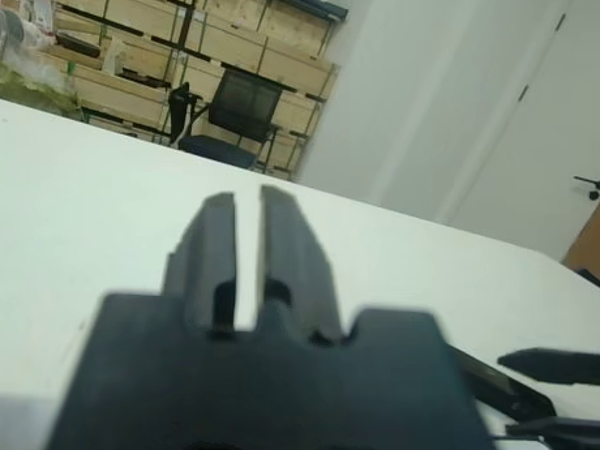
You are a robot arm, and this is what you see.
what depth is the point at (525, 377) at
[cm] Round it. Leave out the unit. 34
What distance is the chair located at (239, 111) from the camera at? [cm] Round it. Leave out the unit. 249
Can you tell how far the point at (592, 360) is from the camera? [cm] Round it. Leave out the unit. 29
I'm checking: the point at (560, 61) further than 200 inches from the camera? no
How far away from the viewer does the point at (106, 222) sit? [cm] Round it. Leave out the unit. 32
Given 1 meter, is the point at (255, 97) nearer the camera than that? no
